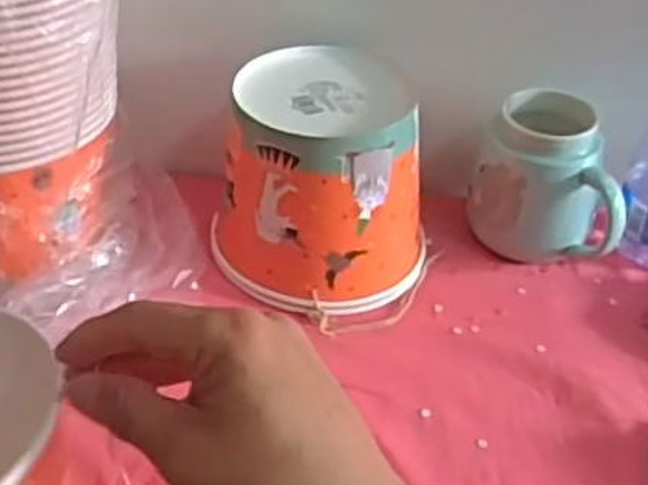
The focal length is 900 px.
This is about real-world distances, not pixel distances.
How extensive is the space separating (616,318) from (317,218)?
228mm

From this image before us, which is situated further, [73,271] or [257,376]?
[73,271]

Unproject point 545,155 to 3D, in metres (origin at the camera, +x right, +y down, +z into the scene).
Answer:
(0.155, -0.064, 0.664)

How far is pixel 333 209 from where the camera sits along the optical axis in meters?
0.619

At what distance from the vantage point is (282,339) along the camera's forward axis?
13.99 inches

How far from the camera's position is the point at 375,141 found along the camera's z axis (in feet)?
1.995

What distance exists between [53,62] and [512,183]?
0.342 meters

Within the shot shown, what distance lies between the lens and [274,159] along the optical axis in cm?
61.4

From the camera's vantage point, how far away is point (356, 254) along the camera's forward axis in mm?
646

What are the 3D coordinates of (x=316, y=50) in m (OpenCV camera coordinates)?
(-0.006, -0.147, 0.680)

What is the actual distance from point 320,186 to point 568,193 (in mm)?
188

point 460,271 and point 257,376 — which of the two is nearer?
point 257,376

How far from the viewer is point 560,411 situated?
61.7 centimetres

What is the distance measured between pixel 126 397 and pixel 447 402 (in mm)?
301

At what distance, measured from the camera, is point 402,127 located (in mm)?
620

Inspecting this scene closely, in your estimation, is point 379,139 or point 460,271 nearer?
point 379,139

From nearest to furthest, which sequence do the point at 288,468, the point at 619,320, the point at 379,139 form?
the point at 288,468 → the point at 379,139 → the point at 619,320

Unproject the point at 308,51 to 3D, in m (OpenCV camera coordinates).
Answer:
(-0.012, -0.145, 0.675)

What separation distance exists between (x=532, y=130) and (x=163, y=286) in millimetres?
288

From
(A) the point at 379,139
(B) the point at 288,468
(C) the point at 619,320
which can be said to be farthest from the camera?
(C) the point at 619,320

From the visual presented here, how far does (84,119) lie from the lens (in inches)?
21.89

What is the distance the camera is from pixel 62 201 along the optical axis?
1.973ft
